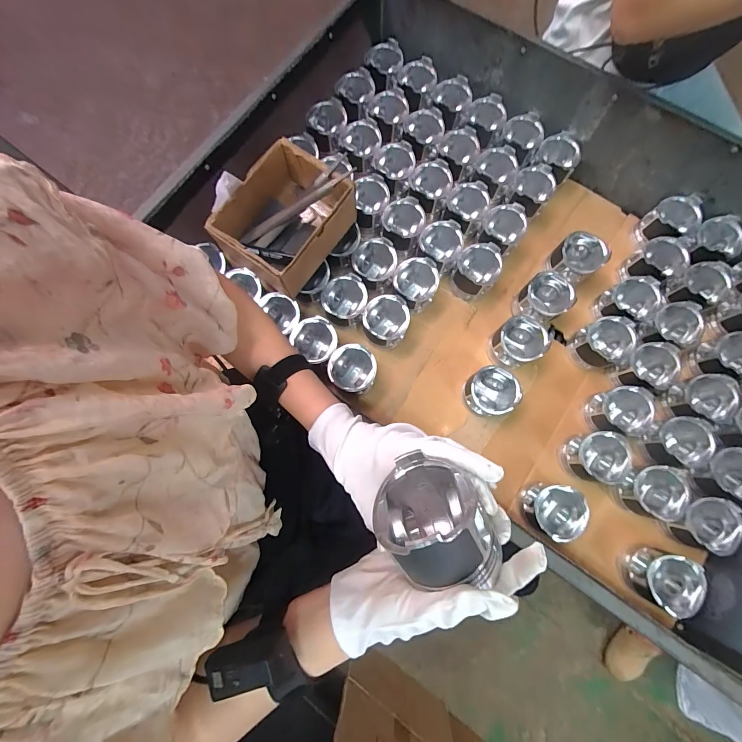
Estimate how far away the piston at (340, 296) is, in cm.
65.8
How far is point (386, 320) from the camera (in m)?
0.62
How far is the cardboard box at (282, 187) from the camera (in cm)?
58.7
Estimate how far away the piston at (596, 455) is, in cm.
59.9
